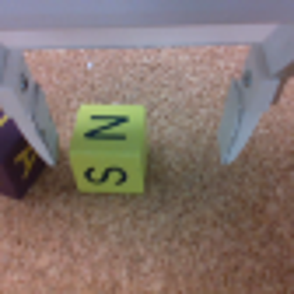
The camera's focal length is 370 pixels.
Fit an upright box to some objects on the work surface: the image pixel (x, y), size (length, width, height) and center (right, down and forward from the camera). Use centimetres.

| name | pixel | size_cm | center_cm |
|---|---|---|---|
| yellow-green letter cube | [110, 141] | [3.5, 3.5, 3.4] | [-1.8, 0.2, 19.5] |

